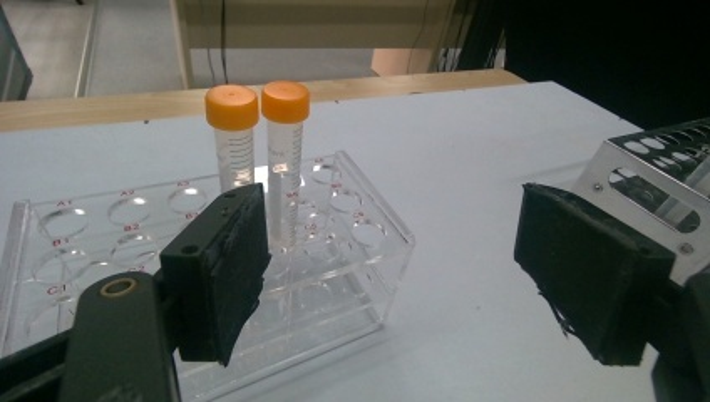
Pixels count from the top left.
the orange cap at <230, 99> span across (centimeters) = 2
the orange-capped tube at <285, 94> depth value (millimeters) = 155
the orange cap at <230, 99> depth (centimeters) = 14
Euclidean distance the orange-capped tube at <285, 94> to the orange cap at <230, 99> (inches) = 1
